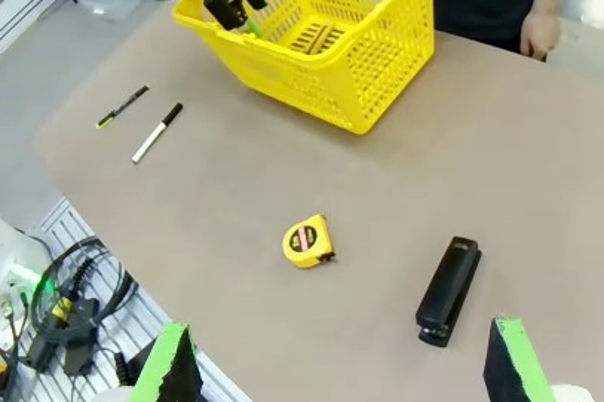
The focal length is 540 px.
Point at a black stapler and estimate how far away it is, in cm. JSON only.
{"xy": [444, 298], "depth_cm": 54.4}
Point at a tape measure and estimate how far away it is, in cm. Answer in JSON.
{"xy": [309, 248], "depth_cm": 65.6}
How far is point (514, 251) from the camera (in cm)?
58.7
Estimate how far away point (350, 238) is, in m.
0.670
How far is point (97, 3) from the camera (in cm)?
329.4
